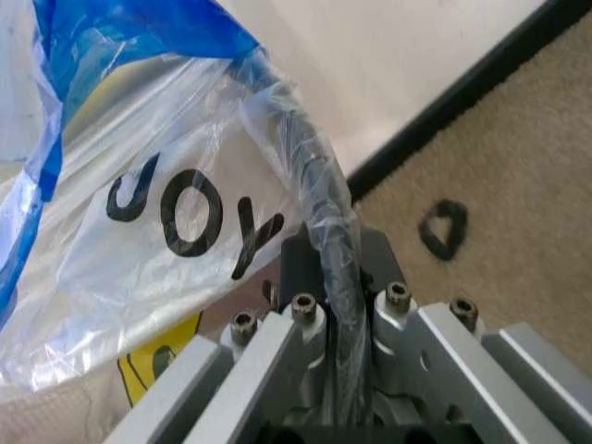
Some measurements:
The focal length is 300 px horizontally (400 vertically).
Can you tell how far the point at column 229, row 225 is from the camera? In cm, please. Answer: 11.9
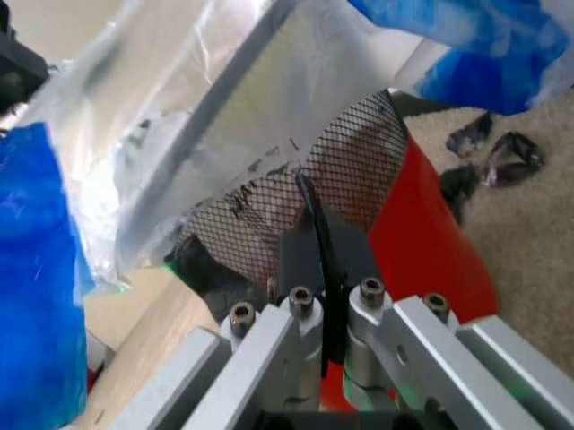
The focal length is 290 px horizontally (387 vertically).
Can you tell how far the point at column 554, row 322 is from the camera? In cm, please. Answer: 22.3
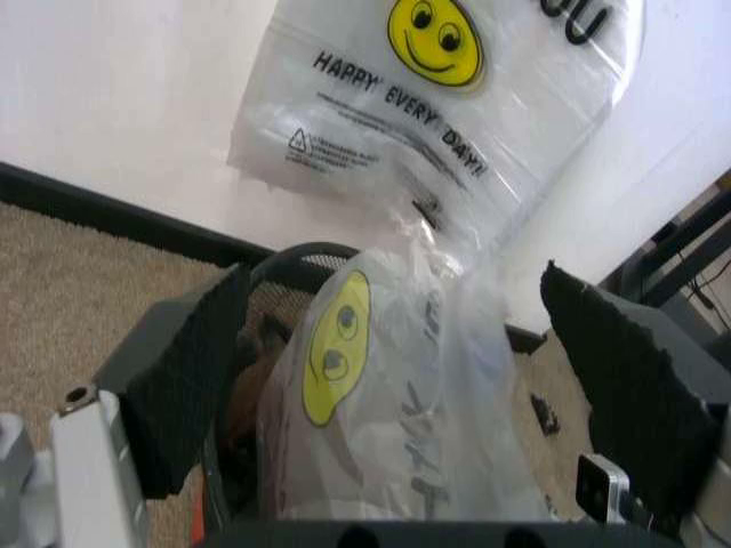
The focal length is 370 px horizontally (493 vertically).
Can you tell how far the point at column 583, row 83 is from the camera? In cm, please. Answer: 34.3
